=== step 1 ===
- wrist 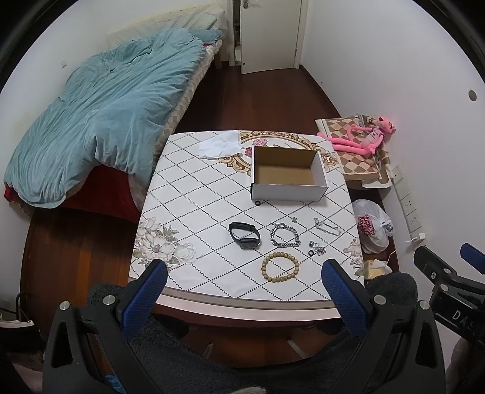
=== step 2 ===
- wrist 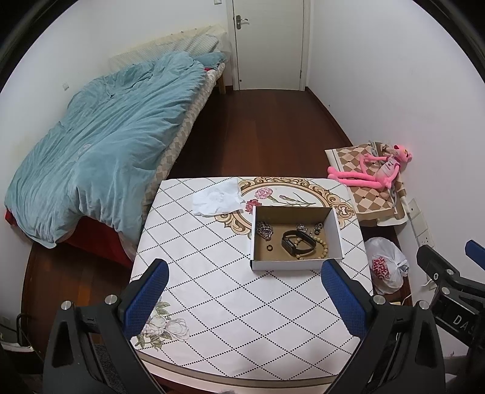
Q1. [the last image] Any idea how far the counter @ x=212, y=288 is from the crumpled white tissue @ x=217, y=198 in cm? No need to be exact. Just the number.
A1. 23

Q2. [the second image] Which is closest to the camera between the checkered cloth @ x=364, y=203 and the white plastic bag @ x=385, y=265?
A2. white plastic bag

